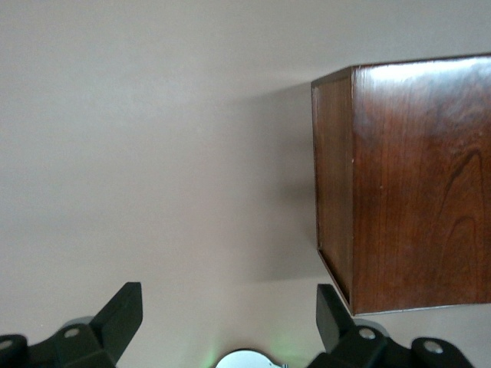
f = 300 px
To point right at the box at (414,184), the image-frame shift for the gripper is up.
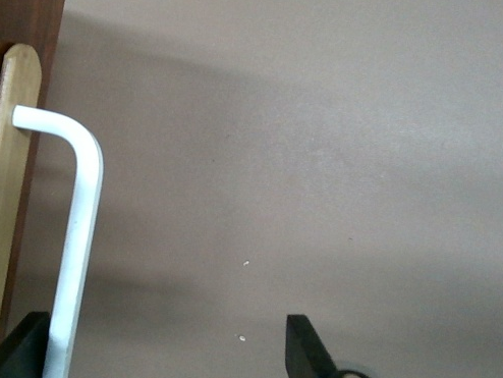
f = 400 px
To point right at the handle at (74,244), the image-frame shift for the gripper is up.
